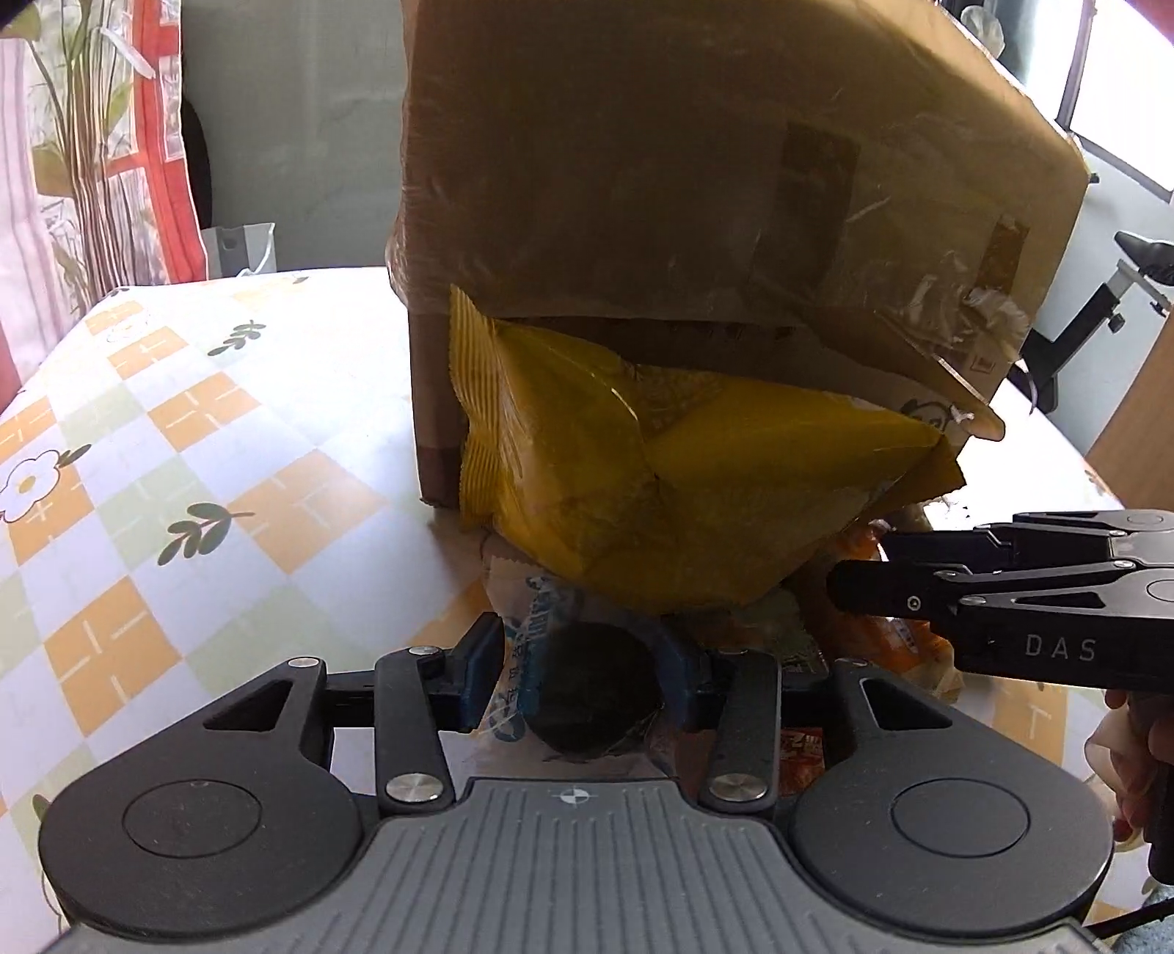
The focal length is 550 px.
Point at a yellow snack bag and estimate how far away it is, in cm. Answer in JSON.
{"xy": [662, 488], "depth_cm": 12.1}
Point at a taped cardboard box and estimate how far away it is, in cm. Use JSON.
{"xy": [837, 170], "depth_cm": 13.5}
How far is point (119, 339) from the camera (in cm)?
29.5
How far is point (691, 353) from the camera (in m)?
0.18
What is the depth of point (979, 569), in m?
0.17
